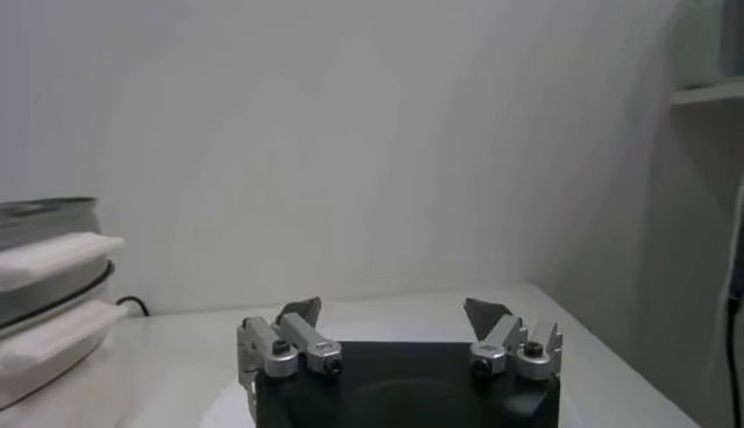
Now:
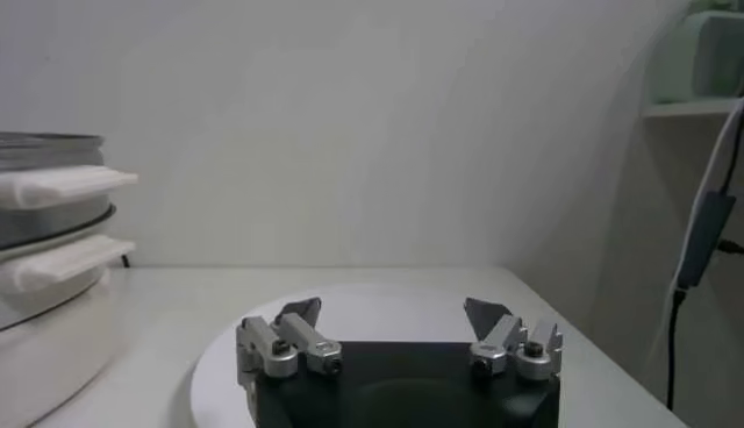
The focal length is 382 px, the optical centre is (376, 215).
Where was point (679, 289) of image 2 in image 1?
[732, 297]
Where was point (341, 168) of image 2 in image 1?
[346, 196]
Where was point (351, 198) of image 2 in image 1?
[360, 226]
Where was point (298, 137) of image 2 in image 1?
[299, 171]
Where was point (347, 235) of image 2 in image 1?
[359, 264]
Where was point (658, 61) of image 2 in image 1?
[677, 44]
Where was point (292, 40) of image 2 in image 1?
[283, 74]
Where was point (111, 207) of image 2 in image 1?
[109, 266]
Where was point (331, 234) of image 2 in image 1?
[344, 264]
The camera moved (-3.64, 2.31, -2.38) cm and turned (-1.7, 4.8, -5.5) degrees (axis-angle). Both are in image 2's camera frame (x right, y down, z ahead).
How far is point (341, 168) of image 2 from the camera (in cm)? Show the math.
Same point in image 1: (346, 196)
Lens distortion: small
Without the rotation = (346, 196) rotated by (1.7, -4.8, 5.5) degrees = (316, 180)
Disparity in x = 316 − 341 = -25 px
Pixels from centre = 316 − 376 = -60 px
Depth = (focal length × move right − pixels from centre × move ahead) ÷ disparity = (382 × (-3.64) − (-60) × (-2.38)) ÷ (-25) = (-1390.48 − 142.8) ÷ (-25) = -1533.28 ÷ (-25) = 61.3 cm
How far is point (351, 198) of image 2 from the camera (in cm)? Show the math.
Same point in image 1: (360, 226)
Lens distortion: small
Without the rotation = (360, 226) rotated by (1.7, -4.8, 5.5) degrees = (327, 212)
Disparity in x = 327 − 351 = -24 px
Pixels from centre = 327 − 376 = -49 px
Depth = (focal length × move right − pixels from centre × move ahead) ÷ disparity = (382 × (-3.64) − (-49) × (-2.38)) ÷ (-24) = (-1390.48 − 116.62) ÷ (-24) = -1507.1 ÷ (-24) = 62.8 cm
